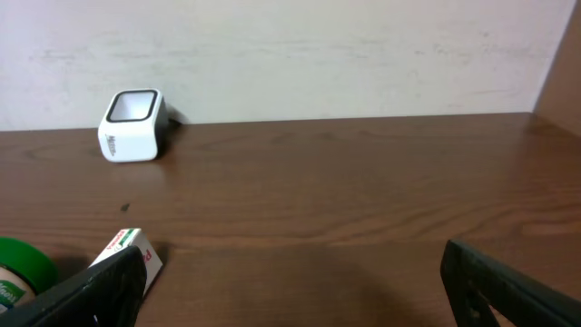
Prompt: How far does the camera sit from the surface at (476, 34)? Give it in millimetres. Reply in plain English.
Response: About 548mm from the camera.

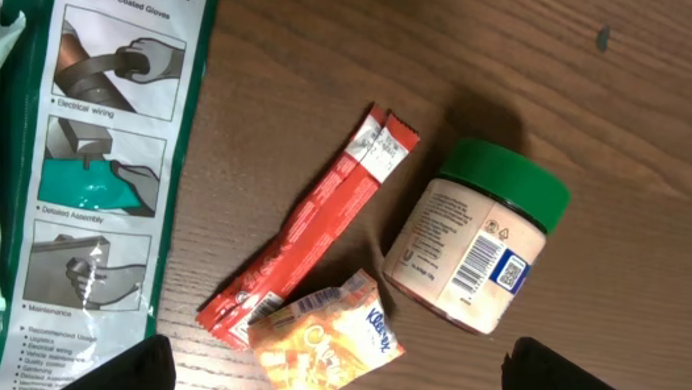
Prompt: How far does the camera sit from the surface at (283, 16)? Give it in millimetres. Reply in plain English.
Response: About 223mm from the camera.

